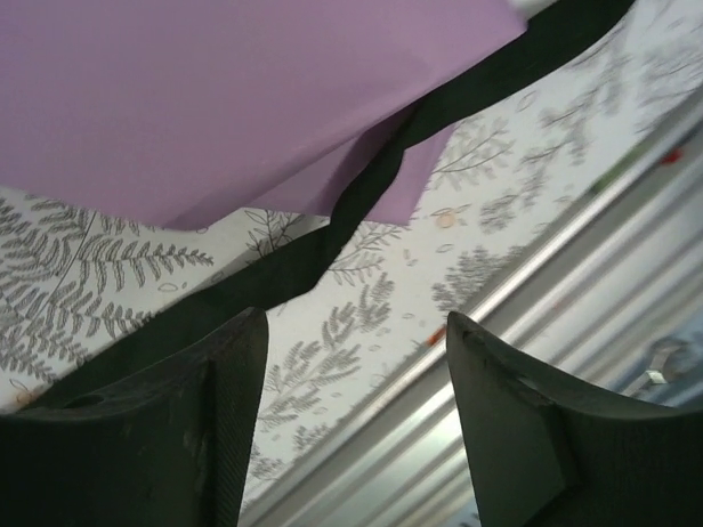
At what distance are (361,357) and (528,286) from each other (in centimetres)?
9.8

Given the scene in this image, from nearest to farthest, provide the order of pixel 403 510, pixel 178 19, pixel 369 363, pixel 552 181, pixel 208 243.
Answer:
1. pixel 178 19
2. pixel 208 243
3. pixel 552 181
4. pixel 369 363
5. pixel 403 510

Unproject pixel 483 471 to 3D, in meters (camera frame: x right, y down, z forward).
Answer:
(0.030, 0.048, 0.103)

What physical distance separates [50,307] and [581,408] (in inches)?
8.28

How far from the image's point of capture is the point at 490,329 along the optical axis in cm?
24.7

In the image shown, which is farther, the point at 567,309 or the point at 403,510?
the point at 403,510

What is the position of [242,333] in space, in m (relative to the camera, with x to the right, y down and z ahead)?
(-0.029, 0.019, 0.120)

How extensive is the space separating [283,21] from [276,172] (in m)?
0.045

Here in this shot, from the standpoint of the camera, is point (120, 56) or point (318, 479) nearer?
point (120, 56)

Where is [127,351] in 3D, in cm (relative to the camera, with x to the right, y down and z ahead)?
(-10.6, 4.2, 20.9)

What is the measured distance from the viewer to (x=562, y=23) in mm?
184

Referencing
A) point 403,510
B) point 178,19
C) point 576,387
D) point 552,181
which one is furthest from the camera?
point 403,510

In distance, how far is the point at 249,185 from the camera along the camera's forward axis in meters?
0.148

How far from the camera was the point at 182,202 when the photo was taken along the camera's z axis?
144 mm

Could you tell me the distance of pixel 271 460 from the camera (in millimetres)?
253

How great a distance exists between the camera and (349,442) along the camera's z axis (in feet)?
0.855

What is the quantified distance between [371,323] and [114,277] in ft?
0.400

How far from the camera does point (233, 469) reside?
0.359 ft

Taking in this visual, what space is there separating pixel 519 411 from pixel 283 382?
17.2cm

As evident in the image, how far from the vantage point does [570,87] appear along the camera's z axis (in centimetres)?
20.1

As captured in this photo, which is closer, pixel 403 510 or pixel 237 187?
pixel 237 187

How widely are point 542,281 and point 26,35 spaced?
238mm

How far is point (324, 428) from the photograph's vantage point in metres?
0.251
